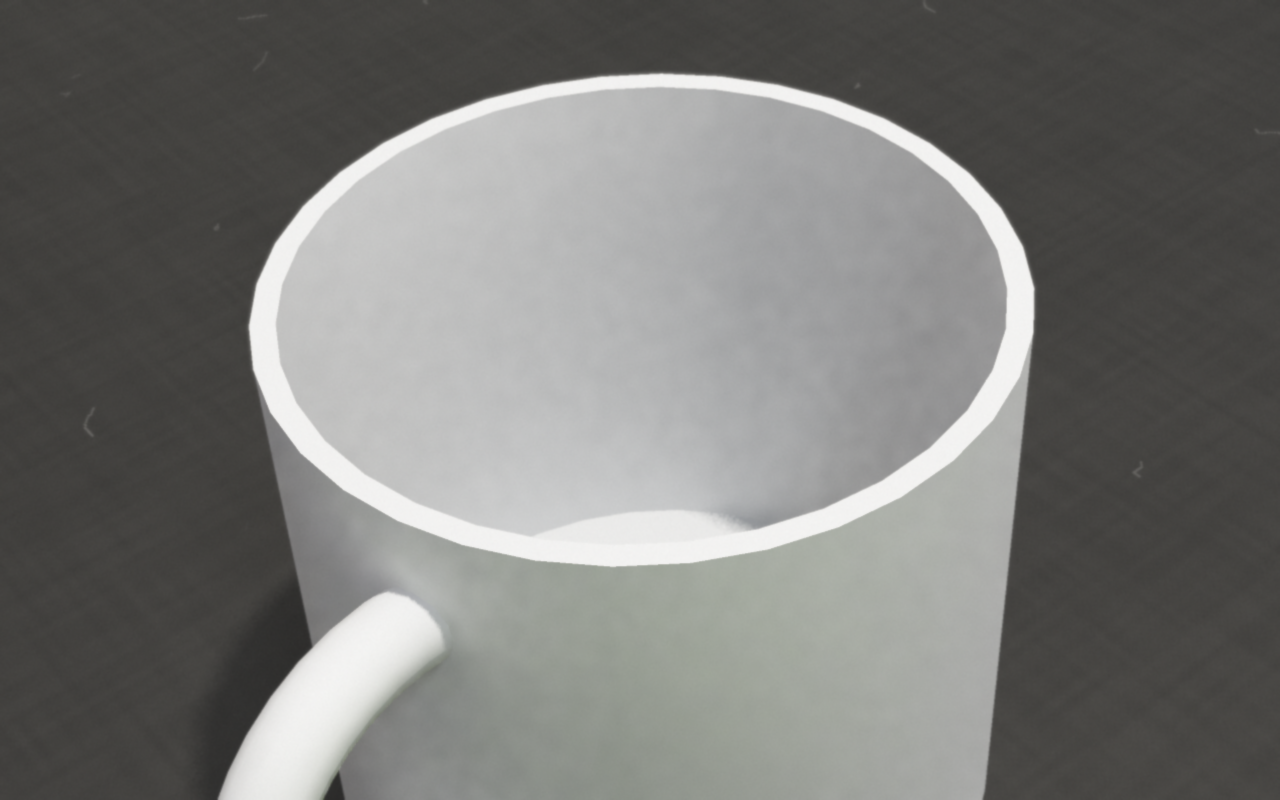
The depth of the spot at pixel (284, 291) is 0.25 m.
The photo places the spot at pixel (973, 675) at a depth of 0.26 m.
The spot at pixel (245, 292) is at a depth of 0.38 m.
The spot at pixel (973, 675) and the spot at pixel (245, 292) are 0.18 m apart.
The direct distance between the spot at pixel (294, 392) and the spot at pixel (739, 512) works out to 0.09 m.
